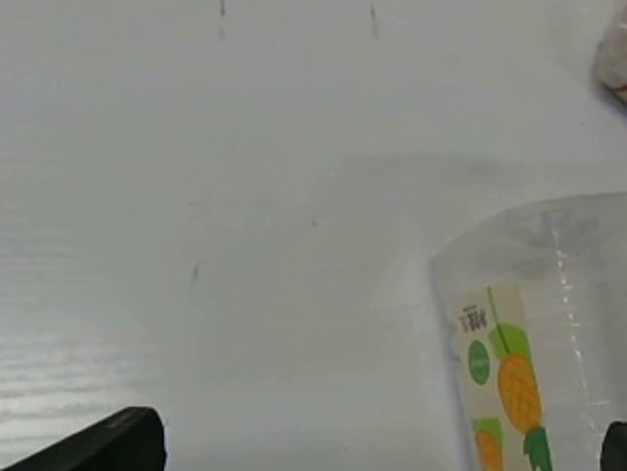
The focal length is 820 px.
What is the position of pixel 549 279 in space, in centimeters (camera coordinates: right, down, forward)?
(7.7, 1.4, 26.3)

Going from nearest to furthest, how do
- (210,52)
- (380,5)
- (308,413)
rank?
(308,413) < (210,52) < (380,5)

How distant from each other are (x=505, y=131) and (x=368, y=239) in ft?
0.276

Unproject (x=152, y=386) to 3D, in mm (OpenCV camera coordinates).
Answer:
(-56, 54, 292)

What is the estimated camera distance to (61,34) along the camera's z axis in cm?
31.6

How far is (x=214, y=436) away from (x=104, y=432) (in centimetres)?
16.7

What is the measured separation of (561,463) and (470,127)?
0.159 metres

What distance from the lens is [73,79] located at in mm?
313

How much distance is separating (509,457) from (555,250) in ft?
0.247

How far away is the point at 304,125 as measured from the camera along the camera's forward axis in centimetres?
33.3

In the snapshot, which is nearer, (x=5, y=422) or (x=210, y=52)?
(x=5, y=422)

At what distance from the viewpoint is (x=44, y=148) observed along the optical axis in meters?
0.304

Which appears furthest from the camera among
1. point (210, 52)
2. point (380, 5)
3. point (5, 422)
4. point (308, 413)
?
point (380, 5)

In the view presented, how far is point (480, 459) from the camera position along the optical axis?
0.978 ft

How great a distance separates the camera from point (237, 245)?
31.3 centimetres

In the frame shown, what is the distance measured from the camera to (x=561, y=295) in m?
0.260

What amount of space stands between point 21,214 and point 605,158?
24.8 cm

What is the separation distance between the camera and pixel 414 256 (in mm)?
332

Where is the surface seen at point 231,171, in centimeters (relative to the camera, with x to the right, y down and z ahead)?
(-3.0, -2.4, 32.0)

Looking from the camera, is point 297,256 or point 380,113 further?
point 380,113

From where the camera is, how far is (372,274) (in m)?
0.325

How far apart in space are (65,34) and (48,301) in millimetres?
98

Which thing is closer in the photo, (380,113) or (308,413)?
(308,413)
